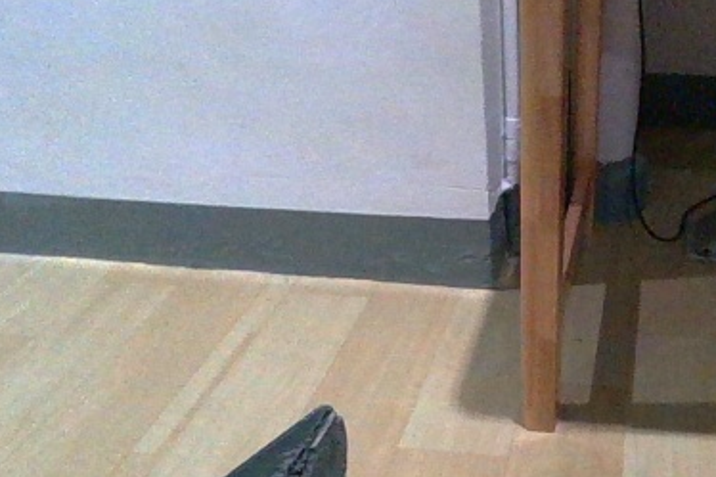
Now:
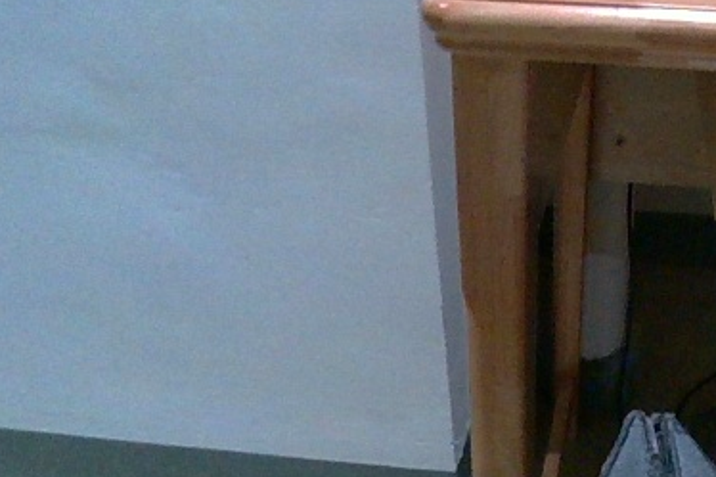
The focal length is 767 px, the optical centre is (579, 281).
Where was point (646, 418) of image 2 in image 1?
on the gripper
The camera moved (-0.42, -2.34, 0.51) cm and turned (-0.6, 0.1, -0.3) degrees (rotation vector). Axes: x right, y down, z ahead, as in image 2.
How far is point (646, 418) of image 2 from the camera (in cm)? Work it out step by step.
In image 1: it moves with the camera, so can't triangulate
Estimated depth ≈ 9.7 cm
